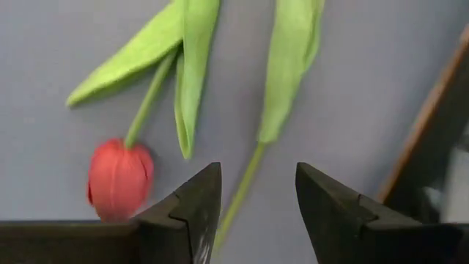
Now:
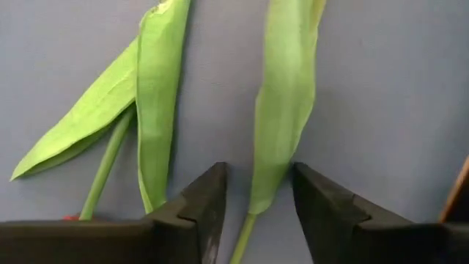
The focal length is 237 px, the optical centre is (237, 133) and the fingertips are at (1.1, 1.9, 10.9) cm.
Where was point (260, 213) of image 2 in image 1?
[269, 141]
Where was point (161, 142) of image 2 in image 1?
[197, 81]
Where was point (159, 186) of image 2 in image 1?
[193, 116]
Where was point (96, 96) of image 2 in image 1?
[149, 34]
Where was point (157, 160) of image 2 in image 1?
[193, 95]
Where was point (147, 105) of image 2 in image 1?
[191, 44]
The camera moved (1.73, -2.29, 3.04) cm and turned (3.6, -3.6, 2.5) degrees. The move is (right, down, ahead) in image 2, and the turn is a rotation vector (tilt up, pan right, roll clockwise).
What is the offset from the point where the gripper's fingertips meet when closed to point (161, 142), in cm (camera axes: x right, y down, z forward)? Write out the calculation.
Match in image 1: (197, 81)
Lens distortion: small
With the camera's turn undone = (197, 81) rotated by (-3.6, 3.6, -2.5) degrees = (211, 98)
Disparity in x = 211 - 161 = 50 px
Pixels from centre = 211 - 237 = -26 px
Depth = (focal length × move right - pixels from centre × move ahead) / disparity = (237 × 1.73 - (-26) × 3.04) / 50 = (410.01 - (-79.04)) / 50 = 489.05 / 50 = 9.8 cm
Right of the camera = (x - centre x) × depth / focal length = (161 - 237) × 9.8 / 237 = -3.1 cm
Down from the camera = (y - centre y) × depth / focal length = (142 - 133) × 9.8 / 237 = 0.4 cm
From the fingertips = (right, down, depth) - fingertips = (-3.1, 0.4, 9.8) - (1.1, 1.9, 10.9) = (-4.2, -1.5, -1.1) cm
Between the fingers? maybe
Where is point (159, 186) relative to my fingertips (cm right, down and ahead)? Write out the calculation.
Match in image 1: (193, 116)
Lens distortion: small
With the camera's turn undone = (193, 116) rotated by (-3.6, 3.6, -2.5) degrees = (208, 133)
Disparity in y = 133 - 186 = -53 px
Pixels from centre = 133 - 133 = 0 px
Depth = (focal length × move down - pixels from centre × move ahead) / disparity = (237 × (-2.29) - 0 × 3.04) / (-53) = (-542.73 - 0) / (-53) = -542.73 / (-53) = 10.2 cm
Right of the camera = (x - centre x) × depth / focal length = (159 - 237) × 10.2 / 237 = -3.4 cm
Down from the camera = (y - centre y) × depth / focal length = (186 - 133) × 10.2 / 237 = 2.3 cm
From the fingertips = (right, down, depth) - fingertips = (-3.4, 2.3, 10.2) - (1.1, 1.9, 10.9) = (-4.5, 0.4, -0.7) cm
Between the fingers? maybe
